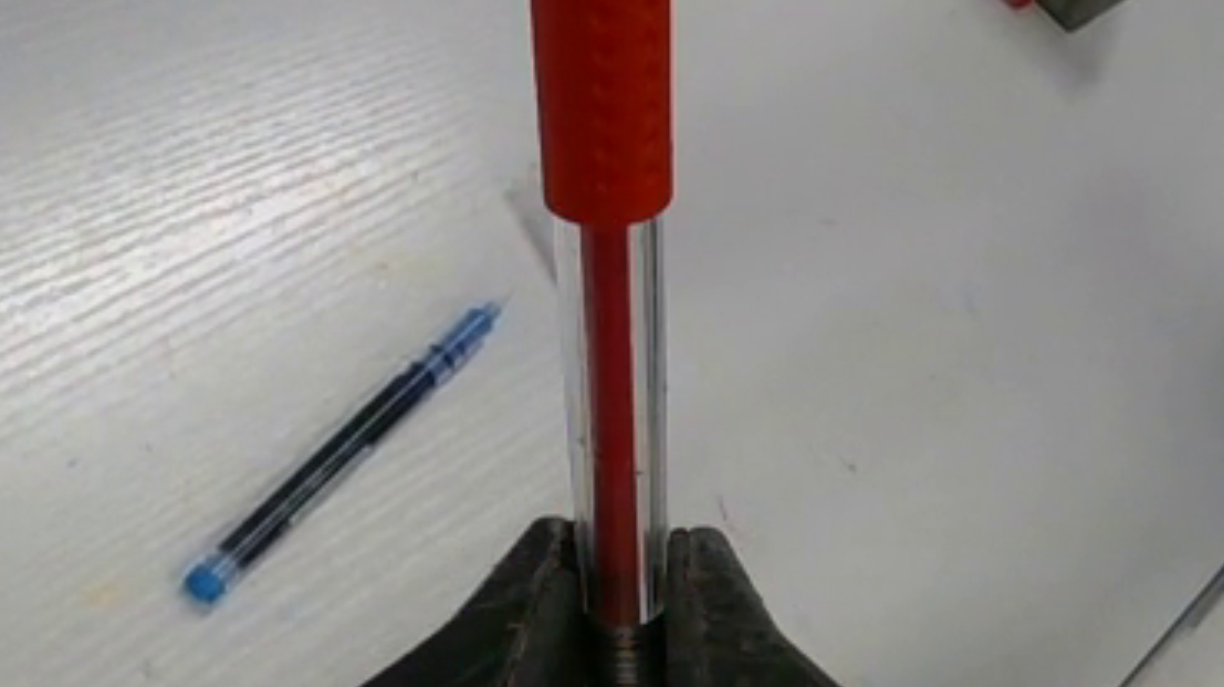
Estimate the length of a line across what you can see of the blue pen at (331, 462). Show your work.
Real size ~ 11.8 cm
Endpoints: (190, 598), (497, 305)
Size in pixels = sqrt((497 - 190)**2 + (598 - 305)**2) = 424 px
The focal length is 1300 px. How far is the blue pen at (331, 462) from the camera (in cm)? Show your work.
Depth = focal length * real size / size in pixels = 1300 * 11.8 / 424 = 36.2 cm
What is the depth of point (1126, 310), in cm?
51.9
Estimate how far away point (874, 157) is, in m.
0.474
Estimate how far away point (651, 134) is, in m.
0.099
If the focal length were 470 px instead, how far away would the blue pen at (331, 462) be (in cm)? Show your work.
Depth = focal length * real size / size in pixels = 470 * 11.8 / 424 = 13.1 cm
